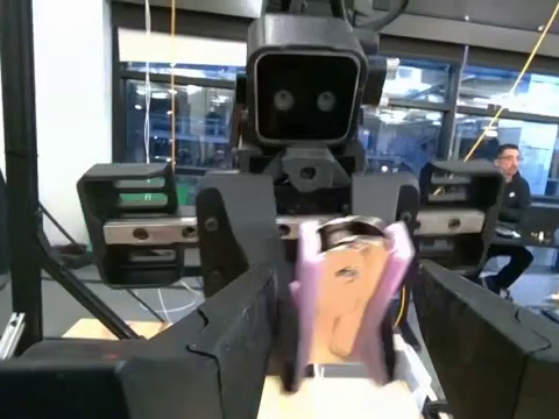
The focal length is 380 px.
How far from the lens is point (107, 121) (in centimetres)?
368.7

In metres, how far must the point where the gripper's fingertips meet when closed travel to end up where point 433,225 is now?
0.084

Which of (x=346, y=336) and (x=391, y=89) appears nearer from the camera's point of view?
(x=346, y=336)

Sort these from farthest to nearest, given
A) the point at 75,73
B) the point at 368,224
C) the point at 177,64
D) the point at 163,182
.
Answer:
1. the point at 177,64
2. the point at 75,73
3. the point at 163,182
4. the point at 368,224

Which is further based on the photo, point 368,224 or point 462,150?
point 462,150

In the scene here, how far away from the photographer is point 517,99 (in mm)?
3735

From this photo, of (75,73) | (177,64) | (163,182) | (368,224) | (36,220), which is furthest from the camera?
(177,64)

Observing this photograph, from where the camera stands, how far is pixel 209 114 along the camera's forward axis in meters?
3.797

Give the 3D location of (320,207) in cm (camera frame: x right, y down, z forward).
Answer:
(1.9, -0.1, 17.1)

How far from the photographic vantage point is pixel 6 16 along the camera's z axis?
63.0 cm

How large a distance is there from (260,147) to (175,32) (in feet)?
13.093

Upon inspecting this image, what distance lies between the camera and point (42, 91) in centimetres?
322.4

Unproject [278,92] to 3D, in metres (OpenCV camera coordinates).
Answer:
(0.000, -0.050, 0.160)

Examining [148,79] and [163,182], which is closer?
[163,182]

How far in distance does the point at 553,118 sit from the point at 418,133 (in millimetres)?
1475

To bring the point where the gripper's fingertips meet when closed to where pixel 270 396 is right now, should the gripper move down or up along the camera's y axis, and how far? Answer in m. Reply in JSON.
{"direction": "down", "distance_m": 0.325}

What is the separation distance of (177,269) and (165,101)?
12.856 ft

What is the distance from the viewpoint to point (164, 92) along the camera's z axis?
12.395 ft

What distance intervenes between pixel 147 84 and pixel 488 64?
11.300ft

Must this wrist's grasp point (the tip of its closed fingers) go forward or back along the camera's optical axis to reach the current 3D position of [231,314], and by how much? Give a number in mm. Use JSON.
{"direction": "back", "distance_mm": 36}

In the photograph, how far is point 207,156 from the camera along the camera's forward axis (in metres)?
3.848

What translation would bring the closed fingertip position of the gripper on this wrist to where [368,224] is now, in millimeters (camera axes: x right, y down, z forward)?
(1, -15, -20)

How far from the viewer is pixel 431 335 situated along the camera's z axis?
0.290 ft

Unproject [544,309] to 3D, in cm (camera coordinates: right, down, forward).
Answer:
(234.8, 88.5, 310.3)

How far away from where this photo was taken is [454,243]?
7.32 inches

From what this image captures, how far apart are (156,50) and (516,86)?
3662mm

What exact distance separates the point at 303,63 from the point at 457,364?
0.402ft
